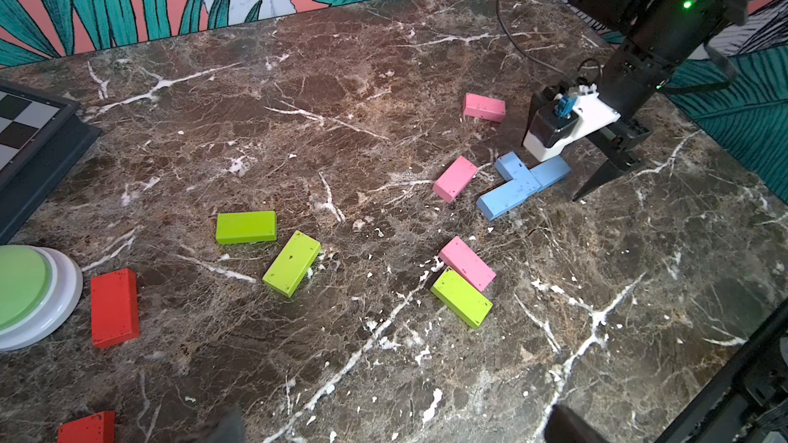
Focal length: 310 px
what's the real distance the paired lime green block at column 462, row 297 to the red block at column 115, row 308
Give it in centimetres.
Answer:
Around 32.5cm
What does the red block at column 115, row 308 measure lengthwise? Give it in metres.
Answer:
Around 0.063m
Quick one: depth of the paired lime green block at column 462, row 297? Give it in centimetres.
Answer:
Around 33.0cm
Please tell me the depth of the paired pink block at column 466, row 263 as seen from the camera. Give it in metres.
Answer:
Around 0.349m
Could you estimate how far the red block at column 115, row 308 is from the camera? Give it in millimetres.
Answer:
Around 280mm
